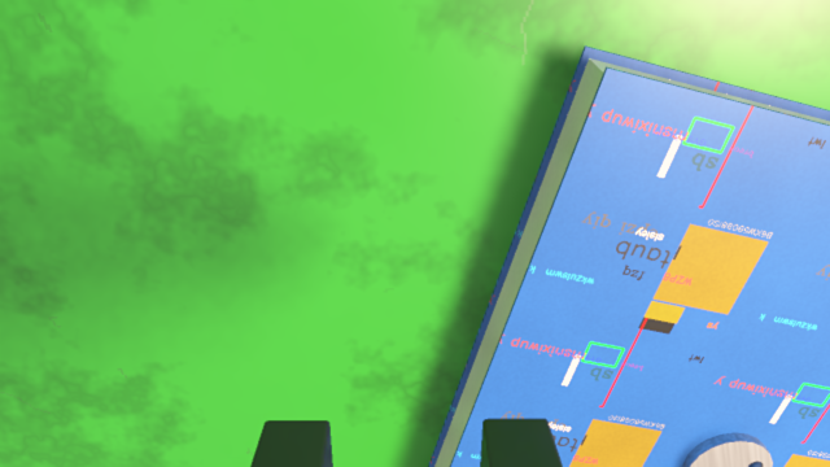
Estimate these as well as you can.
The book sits 7.7 cm from the gripper's fingertips.
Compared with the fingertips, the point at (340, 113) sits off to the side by 1.3 cm to the left.
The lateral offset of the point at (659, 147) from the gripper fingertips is 4.9 cm to the right.
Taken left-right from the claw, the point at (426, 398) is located 0.5 cm to the right.
